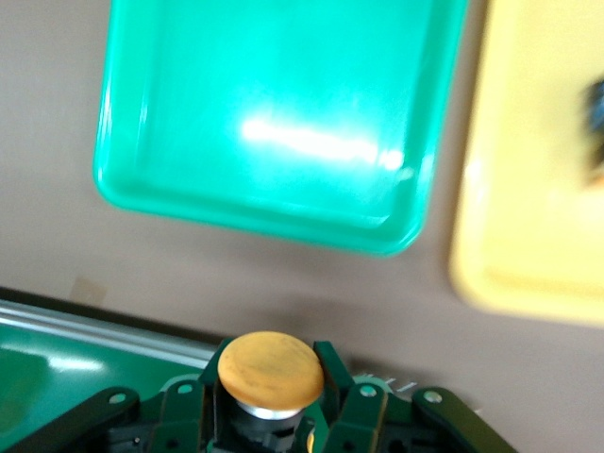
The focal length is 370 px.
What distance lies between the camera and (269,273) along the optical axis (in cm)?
30.0

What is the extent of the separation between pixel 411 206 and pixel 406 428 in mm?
190

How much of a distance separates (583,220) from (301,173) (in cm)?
22.1

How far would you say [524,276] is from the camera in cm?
28.1

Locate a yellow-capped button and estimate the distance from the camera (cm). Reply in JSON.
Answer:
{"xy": [272, 369], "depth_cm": 12.7}

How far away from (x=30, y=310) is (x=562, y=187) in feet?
1.34

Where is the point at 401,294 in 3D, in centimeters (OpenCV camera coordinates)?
(7.8, 5.4, 29.3)

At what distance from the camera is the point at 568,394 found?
0.29 meters

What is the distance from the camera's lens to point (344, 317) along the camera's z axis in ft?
0.98

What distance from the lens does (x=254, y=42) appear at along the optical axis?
285 mm

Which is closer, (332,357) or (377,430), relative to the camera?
(377,430)

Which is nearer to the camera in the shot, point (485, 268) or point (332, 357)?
point (332, 357)

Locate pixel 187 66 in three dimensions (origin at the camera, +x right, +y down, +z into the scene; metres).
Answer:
(-0.094, -0.129, 0.290)

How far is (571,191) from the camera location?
277mm

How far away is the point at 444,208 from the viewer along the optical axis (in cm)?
28.4

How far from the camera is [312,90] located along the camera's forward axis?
28.5 centimetres

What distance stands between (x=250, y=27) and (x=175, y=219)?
16.4 centimetres

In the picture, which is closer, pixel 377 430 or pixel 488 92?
pixel 377 430
